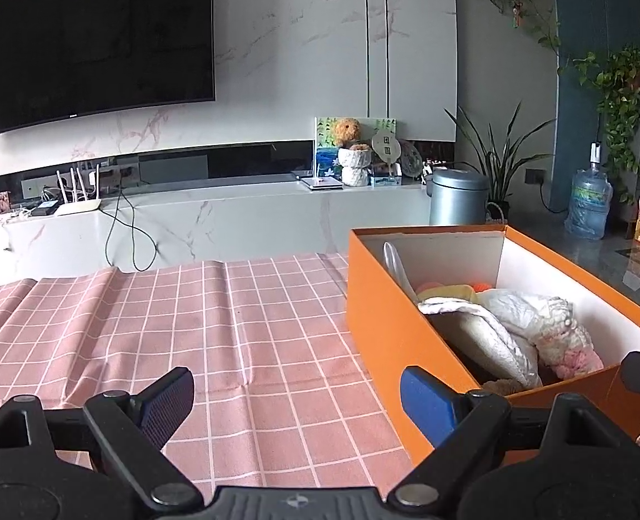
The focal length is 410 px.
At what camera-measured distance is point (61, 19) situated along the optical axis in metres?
1.271

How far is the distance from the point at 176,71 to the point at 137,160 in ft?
1.447

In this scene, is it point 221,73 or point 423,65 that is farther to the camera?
point 423,65

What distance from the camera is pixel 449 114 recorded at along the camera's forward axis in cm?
195.3

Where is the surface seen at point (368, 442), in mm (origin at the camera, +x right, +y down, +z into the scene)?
(42, 152, 323)

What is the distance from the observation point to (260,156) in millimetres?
1843

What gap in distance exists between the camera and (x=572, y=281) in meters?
0.379

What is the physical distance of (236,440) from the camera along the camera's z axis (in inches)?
12.65

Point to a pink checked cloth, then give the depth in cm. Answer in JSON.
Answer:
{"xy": [127, 338], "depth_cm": 46.0}

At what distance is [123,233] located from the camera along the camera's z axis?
1.530 m

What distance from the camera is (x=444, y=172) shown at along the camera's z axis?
168.4 centimetres

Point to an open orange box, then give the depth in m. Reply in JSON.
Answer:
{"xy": [383, 304], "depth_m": 0.357}

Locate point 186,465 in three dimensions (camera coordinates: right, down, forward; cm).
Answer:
(-10.5, 16.4, 29.1)

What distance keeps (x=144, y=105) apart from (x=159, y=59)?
204mm

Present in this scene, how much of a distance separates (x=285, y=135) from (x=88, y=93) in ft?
2.951

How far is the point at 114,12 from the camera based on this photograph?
1333 millimetres

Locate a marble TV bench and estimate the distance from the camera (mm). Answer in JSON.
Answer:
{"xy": [183, 226], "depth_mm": 1595}

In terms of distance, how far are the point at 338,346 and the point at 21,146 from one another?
1.850m

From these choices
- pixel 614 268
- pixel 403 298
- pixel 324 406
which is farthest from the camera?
pixel 614 268

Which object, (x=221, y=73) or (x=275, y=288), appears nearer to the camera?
(x=275, y=288)
